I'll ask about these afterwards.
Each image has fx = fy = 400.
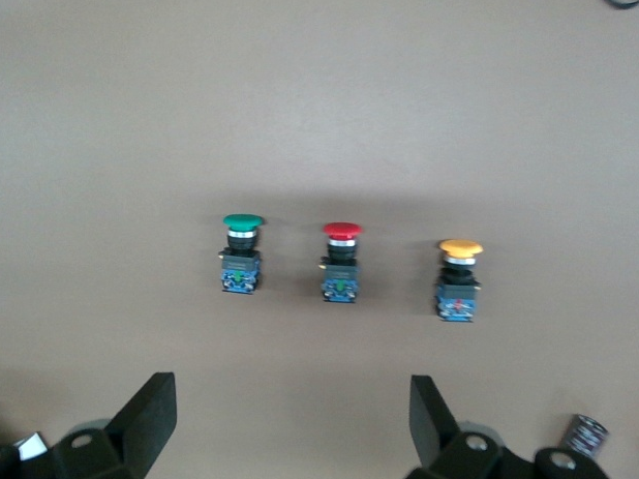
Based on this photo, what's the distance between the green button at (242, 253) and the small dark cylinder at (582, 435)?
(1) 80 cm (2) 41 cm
2
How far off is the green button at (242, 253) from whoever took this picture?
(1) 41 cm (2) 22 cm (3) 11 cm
1
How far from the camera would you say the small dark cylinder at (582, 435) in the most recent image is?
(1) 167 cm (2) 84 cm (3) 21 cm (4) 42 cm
4
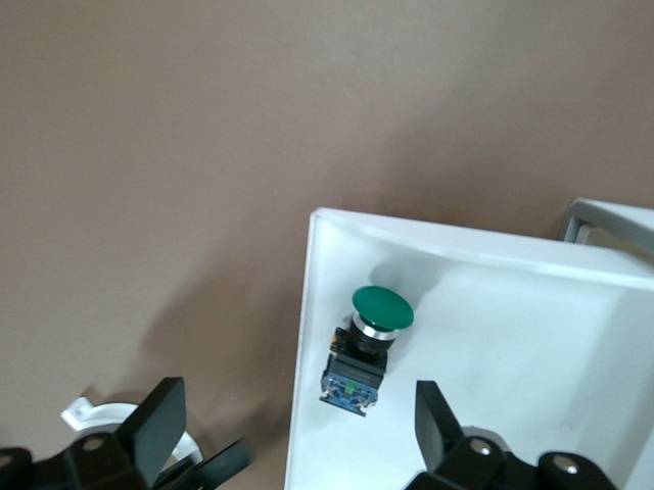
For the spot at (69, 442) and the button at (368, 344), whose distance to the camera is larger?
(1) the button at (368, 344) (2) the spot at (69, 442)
2
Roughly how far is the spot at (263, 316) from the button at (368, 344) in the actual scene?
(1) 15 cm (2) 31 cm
1
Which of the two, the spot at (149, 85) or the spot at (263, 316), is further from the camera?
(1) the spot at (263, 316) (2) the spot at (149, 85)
1
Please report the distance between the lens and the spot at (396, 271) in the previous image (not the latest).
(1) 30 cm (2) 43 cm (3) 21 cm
2
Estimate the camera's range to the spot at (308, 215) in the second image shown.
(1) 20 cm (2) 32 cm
2
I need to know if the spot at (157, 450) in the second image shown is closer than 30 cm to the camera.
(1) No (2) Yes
2
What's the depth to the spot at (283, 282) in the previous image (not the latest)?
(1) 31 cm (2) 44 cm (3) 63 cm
2
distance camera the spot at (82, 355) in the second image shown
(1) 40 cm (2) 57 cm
1
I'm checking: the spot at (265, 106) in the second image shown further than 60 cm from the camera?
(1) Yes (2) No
2
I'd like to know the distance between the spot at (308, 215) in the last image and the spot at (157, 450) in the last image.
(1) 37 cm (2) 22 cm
2
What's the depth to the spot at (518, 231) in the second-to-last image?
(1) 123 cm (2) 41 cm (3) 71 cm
2
